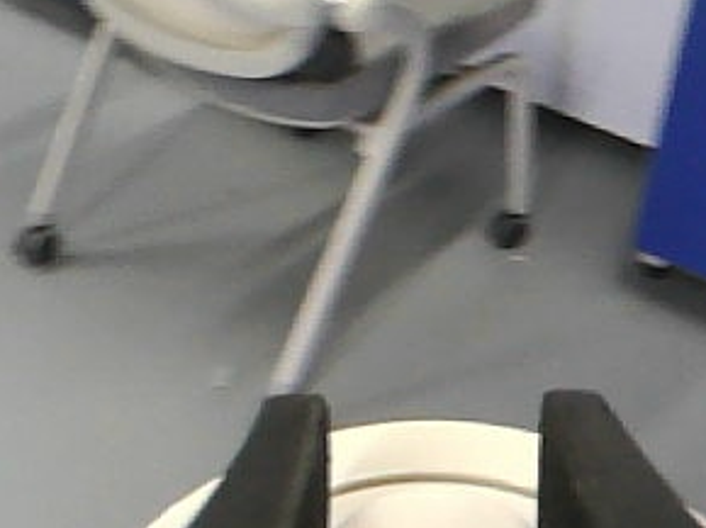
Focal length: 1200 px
Q1. is pixel [171, 135] nearer to camera compared to pixel [200, 419]
(Y/N)
A1. N.

Q2. Can you tell if pixel [471, 334] is closer to the camera than pixel [271, 62]? (Y/N)
A2. N.

Q3. does pixel [118, 475] exceed 0.65 m in distance from the camera
(Y/N)
A3. Y.

Q4. Guess how far pixel [376, 171] is from the lens. Use m.
A4. 1.40 m.

Q5. Estimate depth: pixel [300, 164]. Use m.
A5. 1.98 m.

Q6. Compute the norm of the vector from pixel [376, 171] to pixel [471, 334]. Use m.
A6. 0.35 m.

